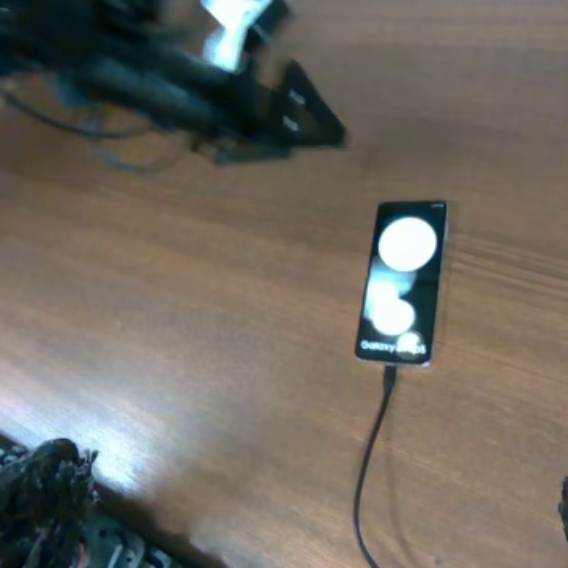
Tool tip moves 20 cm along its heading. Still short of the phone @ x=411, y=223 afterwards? Yes
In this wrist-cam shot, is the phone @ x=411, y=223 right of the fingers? Yes
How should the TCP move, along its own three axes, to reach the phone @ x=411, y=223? 7.5 cm to the right, then 8.5 cm down, then 41.3 cm forward
